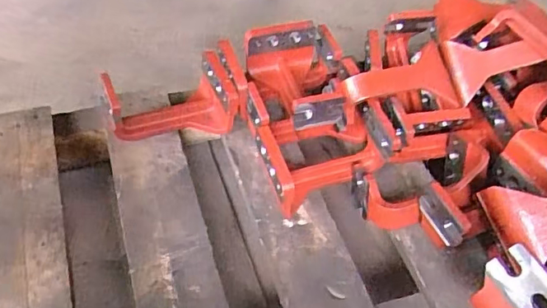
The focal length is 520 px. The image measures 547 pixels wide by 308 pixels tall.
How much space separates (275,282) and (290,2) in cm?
75.7

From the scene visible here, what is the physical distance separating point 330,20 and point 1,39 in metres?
0.716

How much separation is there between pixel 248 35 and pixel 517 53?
0.370 metres

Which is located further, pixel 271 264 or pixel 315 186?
pixel 315 186

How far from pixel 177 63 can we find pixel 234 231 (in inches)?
16.83

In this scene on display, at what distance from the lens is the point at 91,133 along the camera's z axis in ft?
2.560

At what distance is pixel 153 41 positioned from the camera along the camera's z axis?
1108mm

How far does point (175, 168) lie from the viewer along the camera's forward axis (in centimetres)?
70.6

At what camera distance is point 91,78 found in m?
0.990

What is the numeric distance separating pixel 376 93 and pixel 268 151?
0.552 feet

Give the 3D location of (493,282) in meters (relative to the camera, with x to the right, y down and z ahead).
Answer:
(0.217, 0.127, 0.514)

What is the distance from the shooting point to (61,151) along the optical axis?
80.1 cm

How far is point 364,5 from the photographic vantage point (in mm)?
1225

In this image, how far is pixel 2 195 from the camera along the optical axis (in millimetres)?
672

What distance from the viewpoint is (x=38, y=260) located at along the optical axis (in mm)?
611

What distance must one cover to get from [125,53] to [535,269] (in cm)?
84.2

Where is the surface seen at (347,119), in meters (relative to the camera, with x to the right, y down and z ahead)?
(0.100, -0.048, 0.707)

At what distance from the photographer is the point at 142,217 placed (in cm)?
65.5

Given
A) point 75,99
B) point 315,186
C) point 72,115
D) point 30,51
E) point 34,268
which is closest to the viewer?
point 34,268

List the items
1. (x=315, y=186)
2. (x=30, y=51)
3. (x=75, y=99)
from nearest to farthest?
1. (x=315, y=186)
2. (x=75, y=99)
3. (x=30, y=51)

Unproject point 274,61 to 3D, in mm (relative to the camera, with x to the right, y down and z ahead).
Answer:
(2, -138, 772)

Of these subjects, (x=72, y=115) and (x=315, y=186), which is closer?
(x=315, y=186)

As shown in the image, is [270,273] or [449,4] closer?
[270,273]
